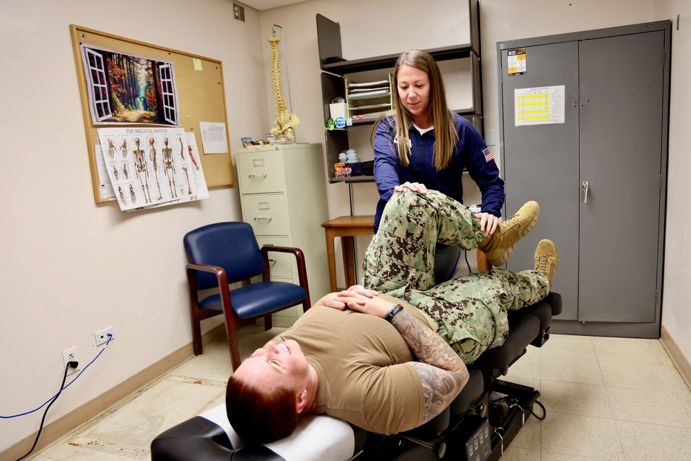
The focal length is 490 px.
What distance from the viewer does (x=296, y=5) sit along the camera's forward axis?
373cm

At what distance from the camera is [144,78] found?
2.76 m

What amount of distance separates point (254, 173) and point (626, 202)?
7.54ft

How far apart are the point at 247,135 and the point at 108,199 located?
136cm

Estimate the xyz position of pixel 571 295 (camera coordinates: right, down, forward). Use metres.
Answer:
(1.37, 0.39, 2.99)

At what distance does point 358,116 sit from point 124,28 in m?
1.51

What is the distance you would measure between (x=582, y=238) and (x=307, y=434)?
2.31 meters

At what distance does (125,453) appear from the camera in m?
2.09

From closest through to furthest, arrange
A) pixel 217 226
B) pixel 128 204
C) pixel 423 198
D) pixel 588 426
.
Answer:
pixel 423 198, pixel 588 426, pixel 128 204, pixel 217 226

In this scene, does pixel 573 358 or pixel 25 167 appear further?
pixel 573 358

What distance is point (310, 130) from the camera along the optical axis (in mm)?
3834

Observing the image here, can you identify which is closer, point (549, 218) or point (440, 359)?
point (440, 359)

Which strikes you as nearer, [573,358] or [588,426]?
[588,426]

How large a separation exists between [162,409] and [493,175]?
194 cm

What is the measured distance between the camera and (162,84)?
287 centimetres

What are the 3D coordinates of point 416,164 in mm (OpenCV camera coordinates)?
(301, -279, 2096)

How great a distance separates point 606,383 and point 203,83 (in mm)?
2892

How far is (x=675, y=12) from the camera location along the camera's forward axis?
2518 millimetres

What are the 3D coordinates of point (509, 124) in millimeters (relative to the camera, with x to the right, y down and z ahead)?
(974, -628, 2928)

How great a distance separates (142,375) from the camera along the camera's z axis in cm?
271

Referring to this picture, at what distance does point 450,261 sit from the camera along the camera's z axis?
2.04 m

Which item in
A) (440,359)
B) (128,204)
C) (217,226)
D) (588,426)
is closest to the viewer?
(440,359)

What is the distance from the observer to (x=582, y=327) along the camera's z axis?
3.05m
